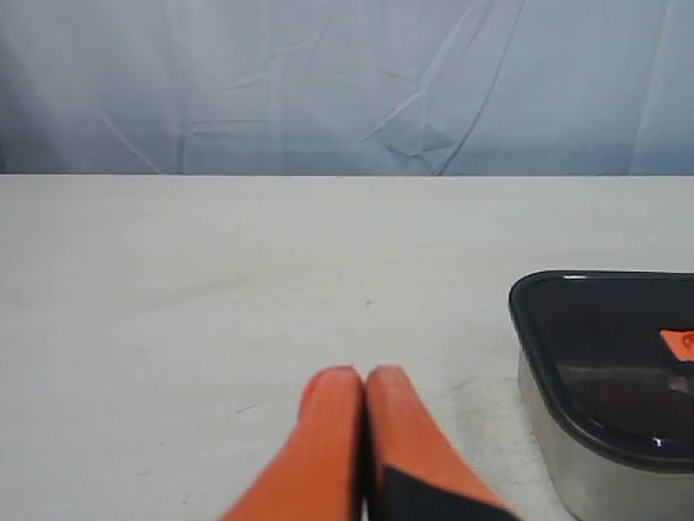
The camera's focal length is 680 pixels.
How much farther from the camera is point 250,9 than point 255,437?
Approximately 11.6 in.
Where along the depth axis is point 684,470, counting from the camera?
It's about 11.3 in away.
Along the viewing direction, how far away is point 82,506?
Its depth is about 13.4 in.
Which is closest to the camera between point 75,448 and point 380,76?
Closer: point 75,448
